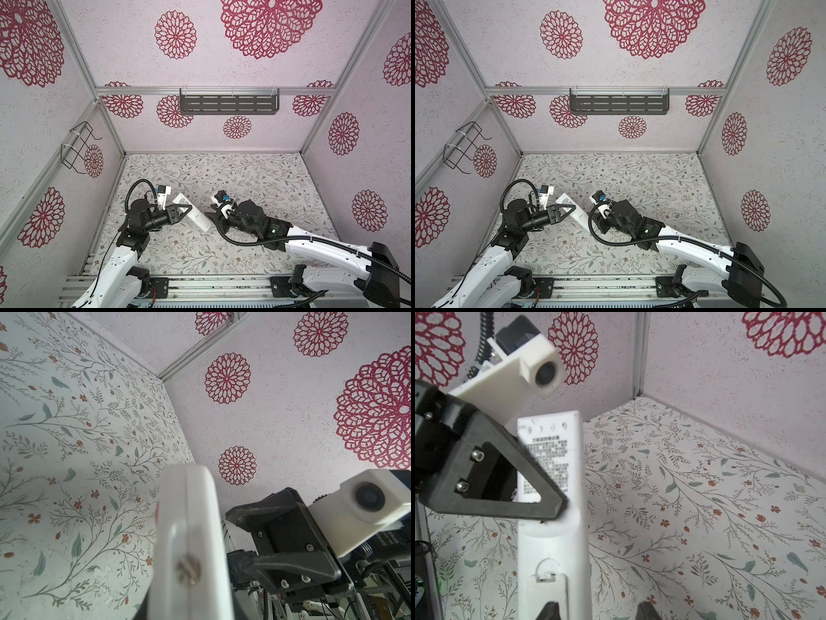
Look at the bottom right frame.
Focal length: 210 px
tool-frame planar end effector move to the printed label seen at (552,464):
Left by 1.2 inches and up by 1.5 inches.
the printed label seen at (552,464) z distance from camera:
5.8 inches.
